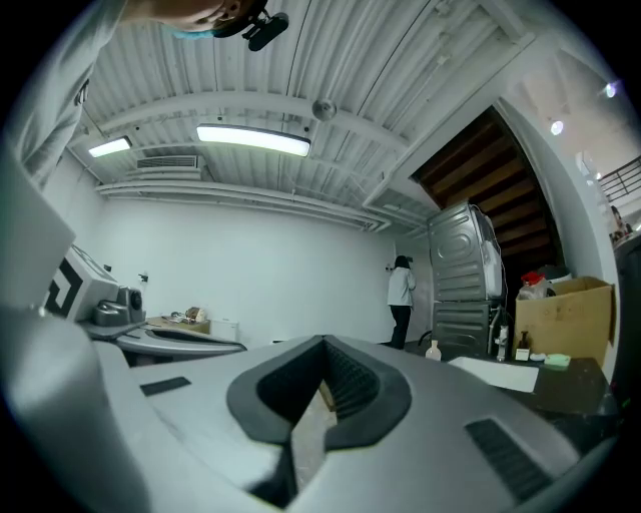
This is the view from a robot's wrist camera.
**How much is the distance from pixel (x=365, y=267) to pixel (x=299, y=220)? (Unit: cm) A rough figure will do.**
142

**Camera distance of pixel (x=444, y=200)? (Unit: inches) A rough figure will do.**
67

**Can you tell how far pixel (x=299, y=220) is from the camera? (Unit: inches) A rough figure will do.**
101

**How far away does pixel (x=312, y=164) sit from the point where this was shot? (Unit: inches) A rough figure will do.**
74

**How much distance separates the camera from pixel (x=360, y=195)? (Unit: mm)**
2418

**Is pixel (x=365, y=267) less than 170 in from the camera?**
yes

